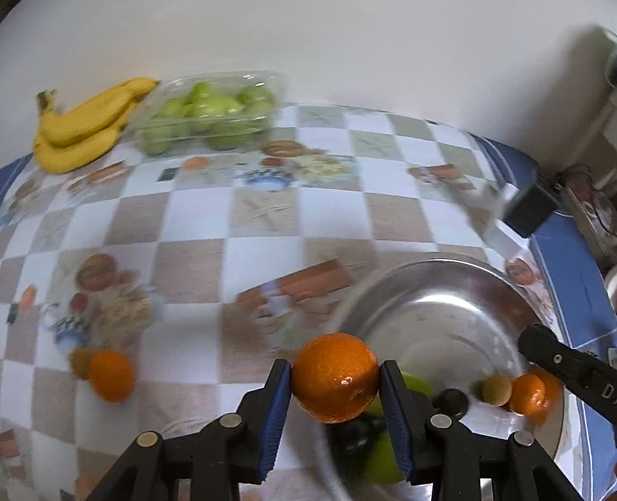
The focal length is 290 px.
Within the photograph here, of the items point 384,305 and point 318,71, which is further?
point 318,71

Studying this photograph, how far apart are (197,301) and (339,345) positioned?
14.0 cm

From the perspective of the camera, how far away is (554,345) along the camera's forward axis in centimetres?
10.7

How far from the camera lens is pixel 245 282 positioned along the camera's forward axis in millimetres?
219

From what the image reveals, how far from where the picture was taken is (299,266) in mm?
231

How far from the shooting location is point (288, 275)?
0.226 metres

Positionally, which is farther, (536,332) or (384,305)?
(384,305)

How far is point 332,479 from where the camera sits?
0.392 feet

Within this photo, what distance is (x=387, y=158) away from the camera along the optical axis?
12.90 inches

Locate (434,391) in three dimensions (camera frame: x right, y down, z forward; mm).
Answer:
(95, 105, 181)

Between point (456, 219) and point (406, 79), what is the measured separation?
23.8 centimetres

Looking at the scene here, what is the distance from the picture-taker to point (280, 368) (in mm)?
103

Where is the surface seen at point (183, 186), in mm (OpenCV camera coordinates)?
(-129, -69, 272)

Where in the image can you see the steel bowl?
(443, 299)

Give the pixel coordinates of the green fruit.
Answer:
(385, 462)

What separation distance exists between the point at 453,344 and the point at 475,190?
22.4 cm

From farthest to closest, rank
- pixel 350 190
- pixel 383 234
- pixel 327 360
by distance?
1. pixel 350 190
2. pixel 383 234
3. pixel 327 360

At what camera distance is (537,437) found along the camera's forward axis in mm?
145

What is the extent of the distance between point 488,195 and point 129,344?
0.433 m
